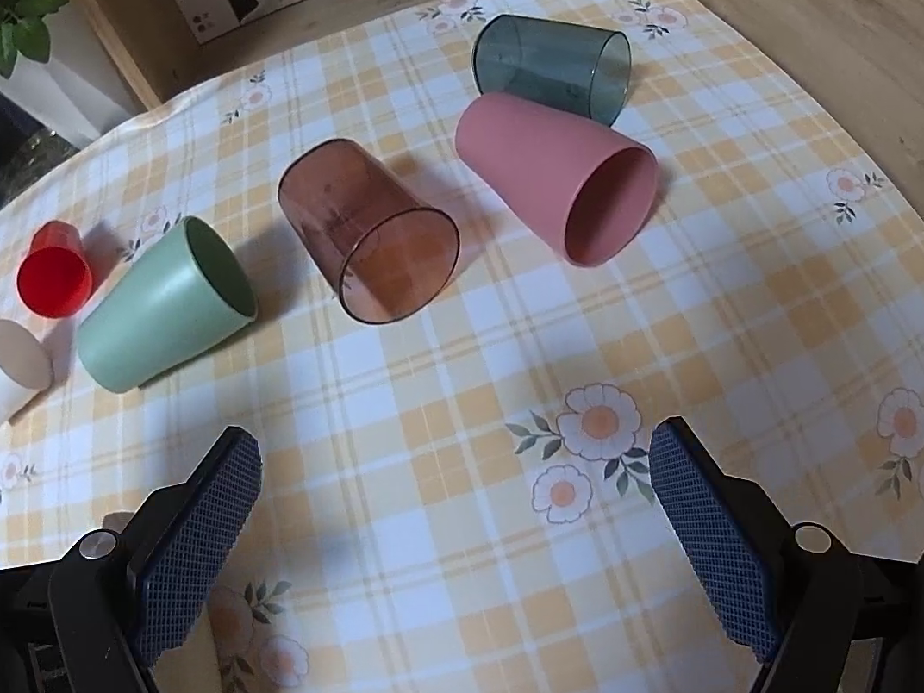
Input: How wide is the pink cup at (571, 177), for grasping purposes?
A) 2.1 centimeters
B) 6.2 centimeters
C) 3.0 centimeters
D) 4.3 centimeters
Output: B)
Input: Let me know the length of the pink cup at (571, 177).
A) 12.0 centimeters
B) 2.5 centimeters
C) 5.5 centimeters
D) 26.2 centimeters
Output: A)
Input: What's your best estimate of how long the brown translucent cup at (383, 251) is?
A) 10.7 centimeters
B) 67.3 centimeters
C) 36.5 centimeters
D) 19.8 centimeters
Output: A)
